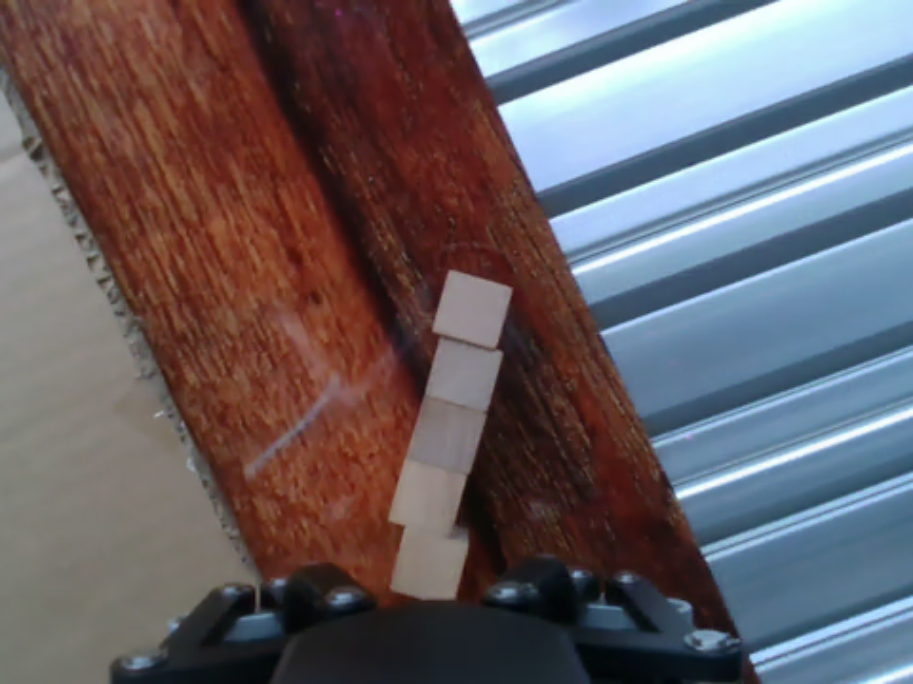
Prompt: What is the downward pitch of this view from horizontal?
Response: About 87 deg

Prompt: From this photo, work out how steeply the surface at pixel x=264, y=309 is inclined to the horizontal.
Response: About 0 deg

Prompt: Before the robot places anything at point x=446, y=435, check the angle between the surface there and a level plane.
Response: About 5 deg

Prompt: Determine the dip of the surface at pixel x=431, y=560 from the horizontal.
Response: About 2 deg

